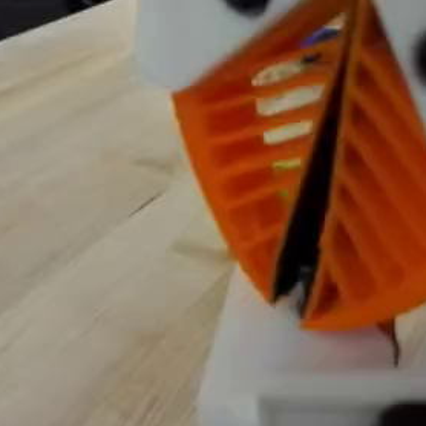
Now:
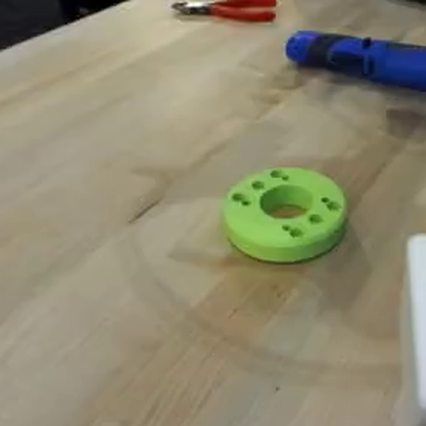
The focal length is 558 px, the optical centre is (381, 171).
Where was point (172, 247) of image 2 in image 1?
[174, 239]
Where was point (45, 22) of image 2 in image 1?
[46, 12]
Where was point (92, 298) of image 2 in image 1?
[94, 288]
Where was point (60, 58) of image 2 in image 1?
[64, 48]
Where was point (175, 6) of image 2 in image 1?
out of view
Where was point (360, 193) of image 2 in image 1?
hidden
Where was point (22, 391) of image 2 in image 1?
[22, 380]
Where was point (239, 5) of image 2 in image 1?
out of view
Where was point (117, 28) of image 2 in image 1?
[121, 19]
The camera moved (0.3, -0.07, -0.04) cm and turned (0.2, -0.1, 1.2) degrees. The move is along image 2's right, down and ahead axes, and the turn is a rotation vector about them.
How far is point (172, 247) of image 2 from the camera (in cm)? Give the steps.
Same point in image 1: (174, 239)
Lens distortion: small
Without the rotation = (174, 239) rotated by (-0.2, 0.1, -1.2) degrees = (177, 245)
Parallax in x = 177 - 172 = 5 px, too small to triangulate
Depth by eye: about 38.3 cm
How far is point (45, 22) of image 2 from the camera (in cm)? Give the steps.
Same point in image 1: (46, 12)
Lens distortion: small
Without the rotation = (46, 12) rotated by (-0.2, 0.1, -1.2) degrees = (44, 21)
Parallax in x = 44 - 45 = -1 px, too small to triangulate
Depth by eye: about 268.2 cm
